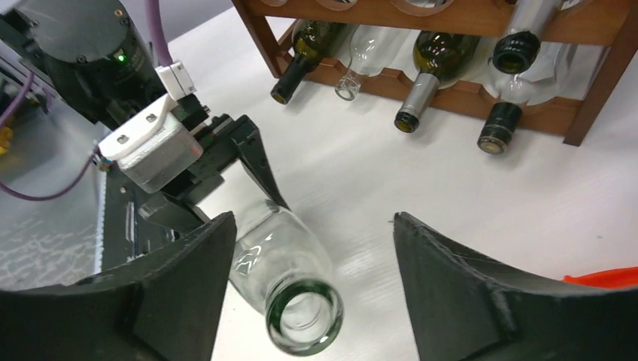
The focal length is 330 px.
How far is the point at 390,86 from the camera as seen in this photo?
1.389 ft

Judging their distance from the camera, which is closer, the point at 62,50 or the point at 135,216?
the point at 62,50

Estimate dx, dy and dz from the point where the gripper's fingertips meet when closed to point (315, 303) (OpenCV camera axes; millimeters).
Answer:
(0, 58, 50)

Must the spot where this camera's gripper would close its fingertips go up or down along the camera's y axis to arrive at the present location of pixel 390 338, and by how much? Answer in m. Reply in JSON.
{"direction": "down", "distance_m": 0.126}

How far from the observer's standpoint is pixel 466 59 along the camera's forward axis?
38.3cm

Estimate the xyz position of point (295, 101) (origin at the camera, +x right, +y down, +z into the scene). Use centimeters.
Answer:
(-3.4, -12.3, 50.2)

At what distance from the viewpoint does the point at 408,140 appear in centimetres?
40.0

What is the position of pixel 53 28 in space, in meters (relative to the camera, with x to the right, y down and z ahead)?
(-0.164, -0.095, 0.200)

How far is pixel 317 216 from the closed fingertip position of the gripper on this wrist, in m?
0.237

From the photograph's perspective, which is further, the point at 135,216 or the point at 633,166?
the point at 135,216

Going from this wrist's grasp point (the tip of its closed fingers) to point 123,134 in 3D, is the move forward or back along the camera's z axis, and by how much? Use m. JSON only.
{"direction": "forward", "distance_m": 0.036}

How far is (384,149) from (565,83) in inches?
8.01

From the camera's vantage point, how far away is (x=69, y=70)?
0.212 meters

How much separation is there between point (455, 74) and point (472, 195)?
150 mm

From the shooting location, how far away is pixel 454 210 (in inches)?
13.29

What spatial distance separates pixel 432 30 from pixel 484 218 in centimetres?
19.3

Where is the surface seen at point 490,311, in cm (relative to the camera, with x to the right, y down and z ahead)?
(3.6, 2.7, 6.6)

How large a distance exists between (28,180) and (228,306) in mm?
544

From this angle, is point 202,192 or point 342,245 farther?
point 342,245

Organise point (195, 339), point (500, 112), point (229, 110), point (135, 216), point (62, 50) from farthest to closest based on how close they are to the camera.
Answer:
point (229, 110) > point (135, 216) > point (500, 112) > point (62, 50) > point (195, 339)

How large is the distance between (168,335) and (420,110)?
0.349m

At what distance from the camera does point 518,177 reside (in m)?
0.335

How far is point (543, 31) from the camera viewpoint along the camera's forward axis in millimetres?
236

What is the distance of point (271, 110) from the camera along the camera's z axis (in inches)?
20.01

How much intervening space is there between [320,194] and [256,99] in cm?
22.8

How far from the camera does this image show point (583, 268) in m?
0.276

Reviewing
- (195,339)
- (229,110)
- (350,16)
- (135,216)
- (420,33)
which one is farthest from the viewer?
(229,110)
